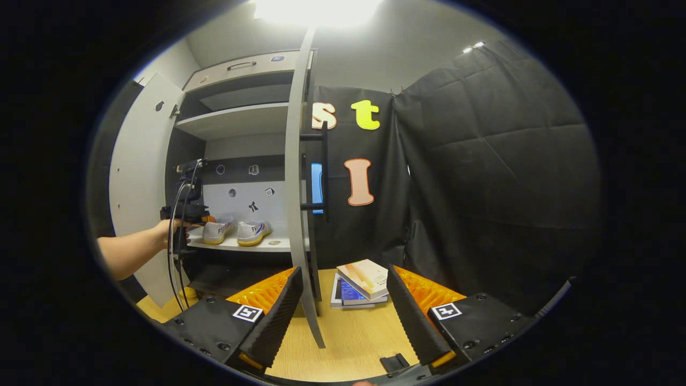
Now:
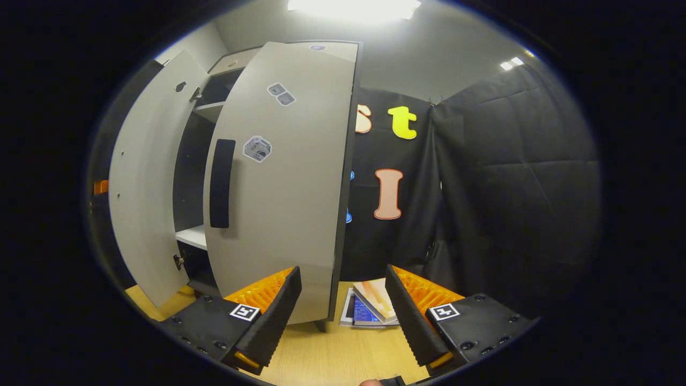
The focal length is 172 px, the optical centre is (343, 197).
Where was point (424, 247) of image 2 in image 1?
[401, 228]
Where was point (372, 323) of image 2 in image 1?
[359, 301]
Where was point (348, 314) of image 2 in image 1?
[337, 296]
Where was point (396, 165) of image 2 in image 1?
[363, 155]
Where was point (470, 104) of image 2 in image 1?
[428, 91]
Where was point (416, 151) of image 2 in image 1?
[381, 140]
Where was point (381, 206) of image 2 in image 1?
[353, 193]
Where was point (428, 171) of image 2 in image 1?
[394, 157]
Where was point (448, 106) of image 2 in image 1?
[407, 95]
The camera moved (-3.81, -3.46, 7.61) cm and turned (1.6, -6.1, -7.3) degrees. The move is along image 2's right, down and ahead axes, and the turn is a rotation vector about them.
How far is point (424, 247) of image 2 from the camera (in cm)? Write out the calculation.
Match in image 1: (401, 228)
Lens distortion: too large to triangulate
Depth: about 92.9 cm
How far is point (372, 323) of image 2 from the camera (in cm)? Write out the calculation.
Match in image 1: (359, 301)
Lens distortion: too large to triangulate
Depth: about 41.5 cm
